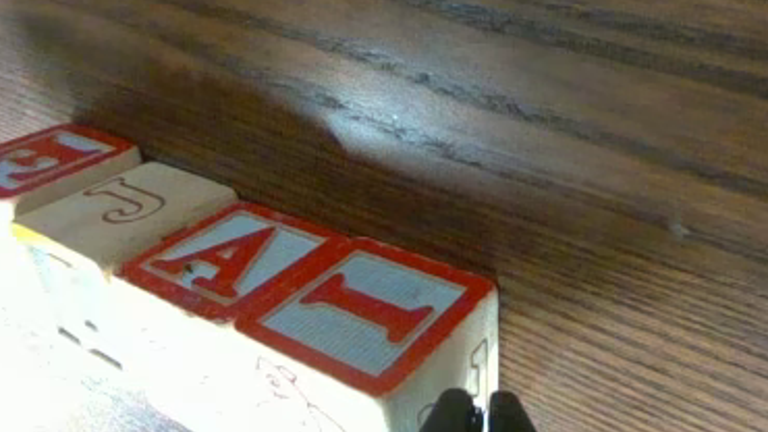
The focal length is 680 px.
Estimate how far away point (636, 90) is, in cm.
8.3
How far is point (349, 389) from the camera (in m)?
0.086
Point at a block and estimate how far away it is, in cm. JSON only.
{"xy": [88, 231], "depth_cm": 12.0}
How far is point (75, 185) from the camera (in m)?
0.136
